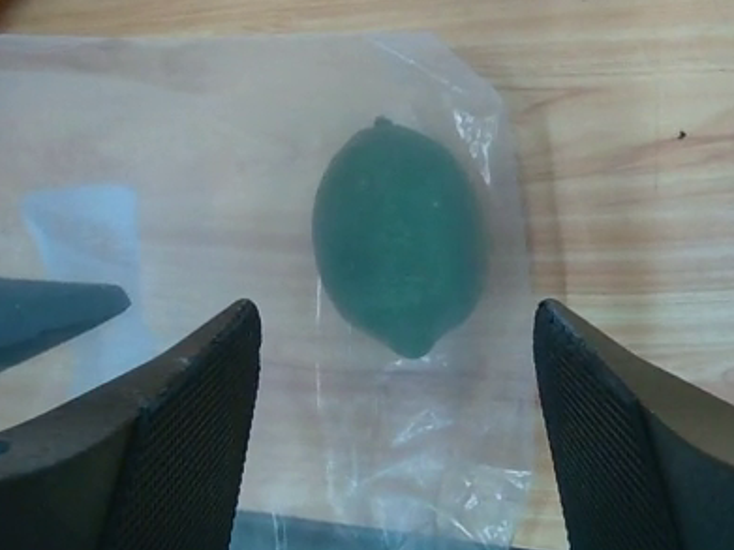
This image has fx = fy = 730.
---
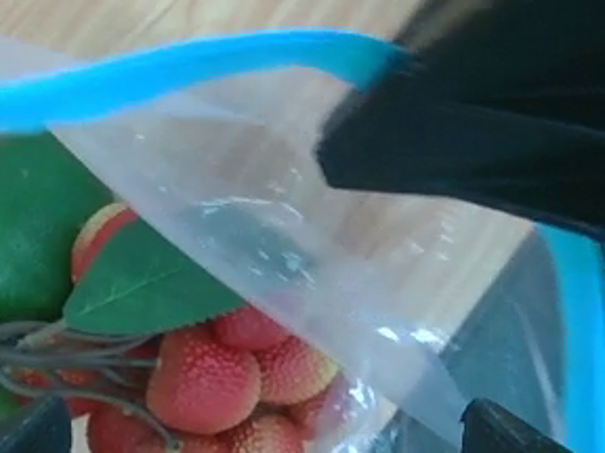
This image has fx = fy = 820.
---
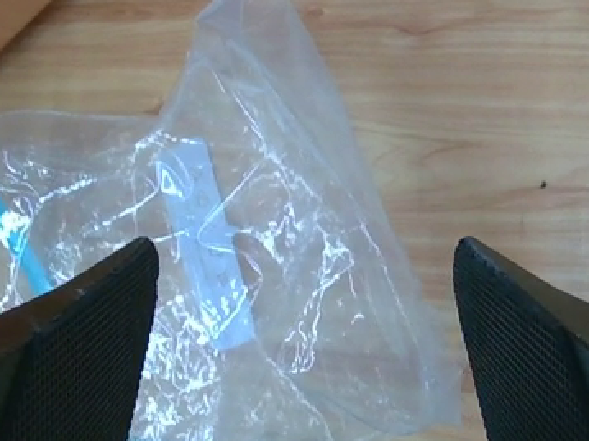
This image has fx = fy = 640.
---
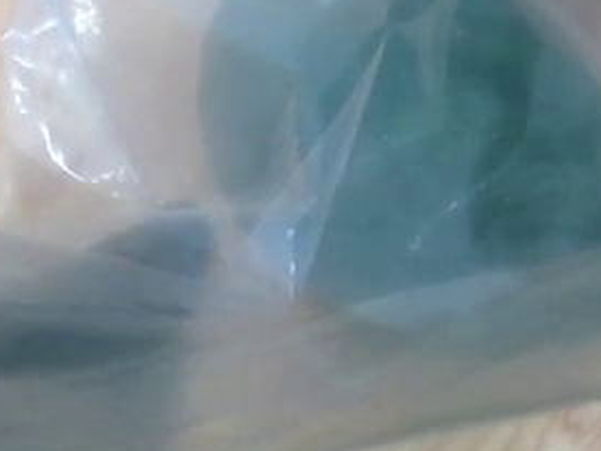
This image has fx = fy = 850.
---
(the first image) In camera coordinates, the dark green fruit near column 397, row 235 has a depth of 28.3 centimeters.
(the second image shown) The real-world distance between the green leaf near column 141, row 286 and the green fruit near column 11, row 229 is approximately 8.0 centimeters.
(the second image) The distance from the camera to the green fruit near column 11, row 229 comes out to 28.8 centimeters.
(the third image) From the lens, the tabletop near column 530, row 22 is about 31.9 centimeters away.
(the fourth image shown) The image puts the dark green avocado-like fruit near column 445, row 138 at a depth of 18.1 centimeters.
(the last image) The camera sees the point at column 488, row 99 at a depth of 17.8 centimeters.
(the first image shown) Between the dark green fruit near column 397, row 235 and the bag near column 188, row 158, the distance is 12.5 centimeters.
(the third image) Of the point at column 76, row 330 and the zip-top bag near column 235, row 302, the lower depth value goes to the point at column 76, row 330.
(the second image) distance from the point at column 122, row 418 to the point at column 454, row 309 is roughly 15.9 centimeters
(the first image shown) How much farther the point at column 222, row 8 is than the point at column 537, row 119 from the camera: 5.2 centimeters.
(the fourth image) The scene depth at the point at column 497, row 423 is 18.7 centimeters.
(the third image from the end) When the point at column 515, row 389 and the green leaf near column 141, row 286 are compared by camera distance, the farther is the point at column 515, row 389.
